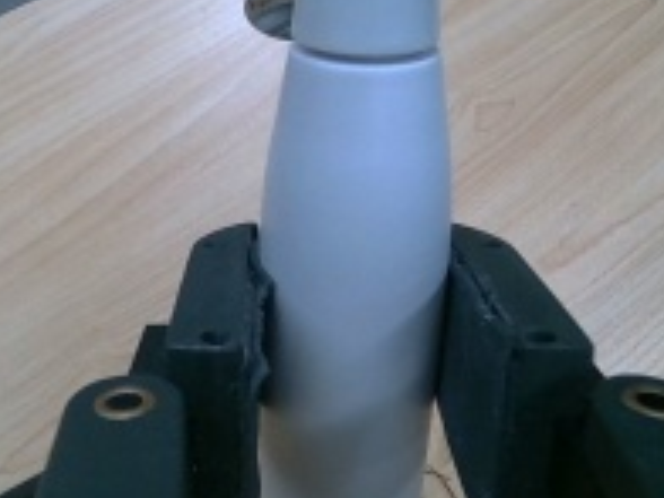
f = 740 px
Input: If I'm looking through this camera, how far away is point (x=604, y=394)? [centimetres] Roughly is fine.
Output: 7 centimeters
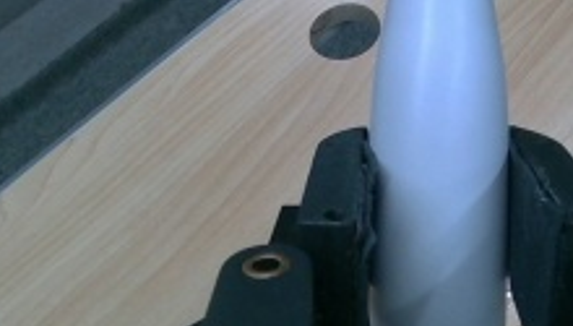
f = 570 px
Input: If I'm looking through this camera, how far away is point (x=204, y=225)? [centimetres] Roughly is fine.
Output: 34 centimeters
